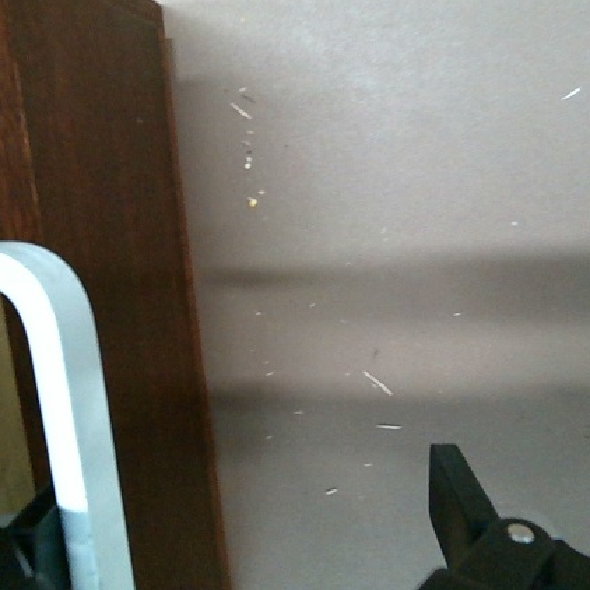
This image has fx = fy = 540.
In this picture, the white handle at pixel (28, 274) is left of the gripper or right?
left
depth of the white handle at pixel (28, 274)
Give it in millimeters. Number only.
110
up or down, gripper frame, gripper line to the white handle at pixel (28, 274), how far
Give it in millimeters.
up: 64
